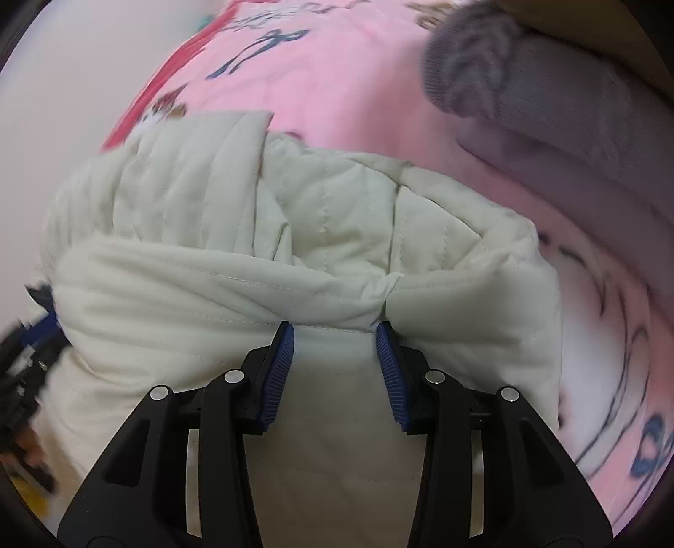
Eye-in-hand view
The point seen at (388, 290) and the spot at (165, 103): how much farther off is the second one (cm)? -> 20.9 centimetres
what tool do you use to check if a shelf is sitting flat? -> a spirit level
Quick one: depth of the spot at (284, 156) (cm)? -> 12.5 centimetres
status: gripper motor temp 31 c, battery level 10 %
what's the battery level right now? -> the battery level is 10 %.
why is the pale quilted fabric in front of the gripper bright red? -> it isn't red, the quilted fabric is a pale cream colour.
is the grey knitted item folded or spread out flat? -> the grey knitted item is folded up.
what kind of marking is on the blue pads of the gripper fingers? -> the blue pads have fine ridges or a small textured pattern.
